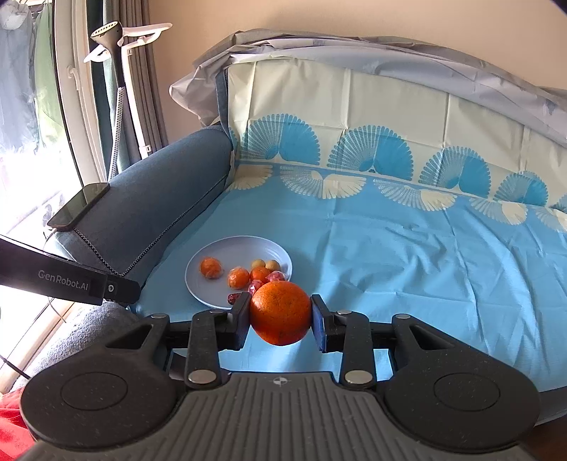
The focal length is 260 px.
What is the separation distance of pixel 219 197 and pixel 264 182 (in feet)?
0.48

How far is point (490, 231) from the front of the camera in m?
0.55

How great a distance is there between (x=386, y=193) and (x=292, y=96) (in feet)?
1.33

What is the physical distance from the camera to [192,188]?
2.116 feet

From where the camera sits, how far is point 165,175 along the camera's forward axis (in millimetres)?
573

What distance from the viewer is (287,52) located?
2.185ft

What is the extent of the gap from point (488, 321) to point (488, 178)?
0.56 metres

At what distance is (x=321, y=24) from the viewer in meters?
0.69

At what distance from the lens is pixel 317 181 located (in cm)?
78.7

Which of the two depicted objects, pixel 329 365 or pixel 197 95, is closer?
pixel 329 365

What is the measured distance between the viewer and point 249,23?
75.8cm

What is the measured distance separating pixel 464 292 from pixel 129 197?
2.247 feet

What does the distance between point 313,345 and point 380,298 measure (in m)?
0.15

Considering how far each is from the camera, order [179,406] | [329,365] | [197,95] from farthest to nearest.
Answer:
[197,95] → [329,365] → [179,406]

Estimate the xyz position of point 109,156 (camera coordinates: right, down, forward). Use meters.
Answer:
(-0.731, -0.347, 0.919)

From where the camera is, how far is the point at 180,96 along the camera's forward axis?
785mm

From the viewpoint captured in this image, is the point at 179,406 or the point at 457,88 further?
the point at 457,88

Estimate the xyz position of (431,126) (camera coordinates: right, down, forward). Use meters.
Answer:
(0.457, -0.340, 0.663)

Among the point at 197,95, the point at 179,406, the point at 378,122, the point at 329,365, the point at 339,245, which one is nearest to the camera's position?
the point at 179,406

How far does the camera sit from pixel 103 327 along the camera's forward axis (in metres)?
0.31

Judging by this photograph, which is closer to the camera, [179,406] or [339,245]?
[179,406]

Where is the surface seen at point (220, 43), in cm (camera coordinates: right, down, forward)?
(-20.8, -66.1, 71.0)
